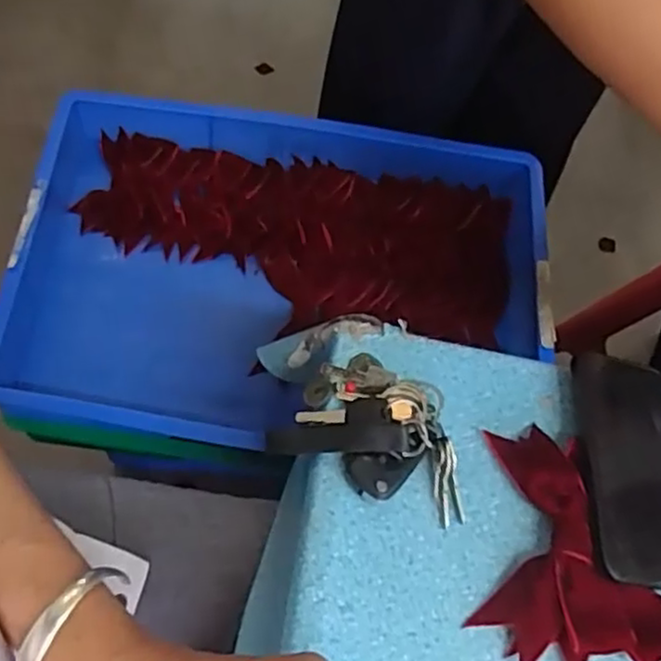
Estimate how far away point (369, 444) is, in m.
0.429
